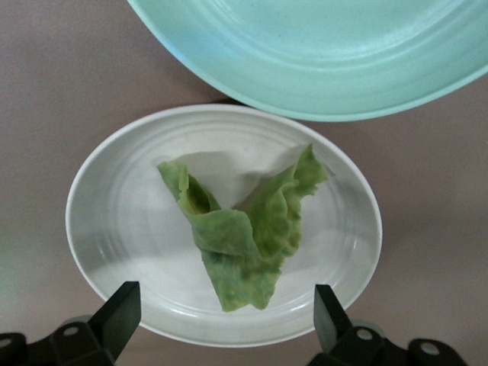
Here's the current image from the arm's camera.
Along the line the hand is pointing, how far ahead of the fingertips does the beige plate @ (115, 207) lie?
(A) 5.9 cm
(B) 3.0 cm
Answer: B
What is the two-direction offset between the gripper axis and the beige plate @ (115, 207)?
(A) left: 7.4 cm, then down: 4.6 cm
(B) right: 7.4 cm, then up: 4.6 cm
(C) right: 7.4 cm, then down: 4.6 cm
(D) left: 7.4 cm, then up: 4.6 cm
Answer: D
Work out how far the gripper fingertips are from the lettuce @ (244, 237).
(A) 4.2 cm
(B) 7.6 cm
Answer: A
